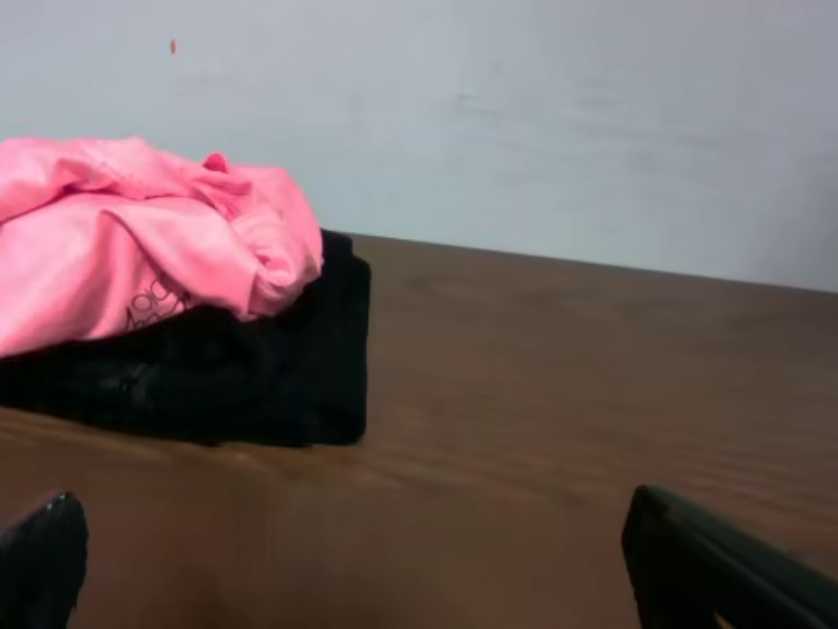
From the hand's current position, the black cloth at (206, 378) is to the left.
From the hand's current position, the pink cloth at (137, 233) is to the left.
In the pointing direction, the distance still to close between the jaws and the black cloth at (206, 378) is 20.3 cm.
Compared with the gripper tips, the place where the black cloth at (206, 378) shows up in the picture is higher.
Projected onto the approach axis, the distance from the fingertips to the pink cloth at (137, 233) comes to 19.7 cm.
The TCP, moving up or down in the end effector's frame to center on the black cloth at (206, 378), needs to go 10.2 cm down.
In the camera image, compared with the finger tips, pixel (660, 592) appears lower.
